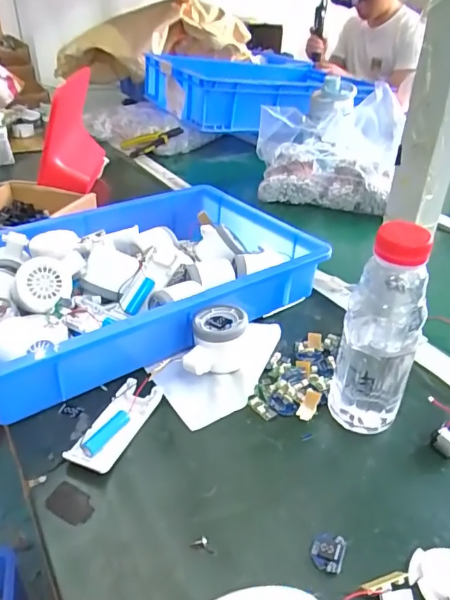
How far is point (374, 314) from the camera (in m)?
0.387
